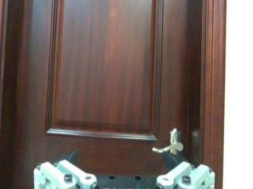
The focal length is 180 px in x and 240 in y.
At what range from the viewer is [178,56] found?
789 millimetres

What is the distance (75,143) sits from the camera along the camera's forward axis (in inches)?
28.42

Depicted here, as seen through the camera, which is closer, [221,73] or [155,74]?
[221,73]

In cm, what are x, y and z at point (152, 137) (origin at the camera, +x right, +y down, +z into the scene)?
(11.0, 13.6, 75.4)

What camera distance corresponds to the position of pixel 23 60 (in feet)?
2.345

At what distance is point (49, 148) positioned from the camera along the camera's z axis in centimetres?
71.2

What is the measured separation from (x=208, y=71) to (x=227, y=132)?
0.185 m

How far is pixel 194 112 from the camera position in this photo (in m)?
0.724

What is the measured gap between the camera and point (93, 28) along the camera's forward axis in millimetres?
764

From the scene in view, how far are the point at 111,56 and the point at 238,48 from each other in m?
0.491

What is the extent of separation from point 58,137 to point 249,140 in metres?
0.737

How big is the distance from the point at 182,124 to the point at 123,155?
0.268 meters

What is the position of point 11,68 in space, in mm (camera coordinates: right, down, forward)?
(-448, -77, 655)

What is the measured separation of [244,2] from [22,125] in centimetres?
95.6

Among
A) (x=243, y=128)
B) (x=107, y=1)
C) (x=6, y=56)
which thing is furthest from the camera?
(x=107, y=1)

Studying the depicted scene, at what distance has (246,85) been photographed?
0.703 meters

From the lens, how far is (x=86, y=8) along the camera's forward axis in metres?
0.765

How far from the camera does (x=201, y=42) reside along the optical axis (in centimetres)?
71.1

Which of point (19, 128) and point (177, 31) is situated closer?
point (19, 128)

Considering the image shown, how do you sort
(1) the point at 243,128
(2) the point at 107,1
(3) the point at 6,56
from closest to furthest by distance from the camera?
1. (3) the point at 6,56
2. (1) the point at 243,128
3. (2) the point at 107,1

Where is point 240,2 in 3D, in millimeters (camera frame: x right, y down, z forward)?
(438, -265, 720)

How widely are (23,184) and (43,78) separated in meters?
0.340

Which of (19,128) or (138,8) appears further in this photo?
(138,8)
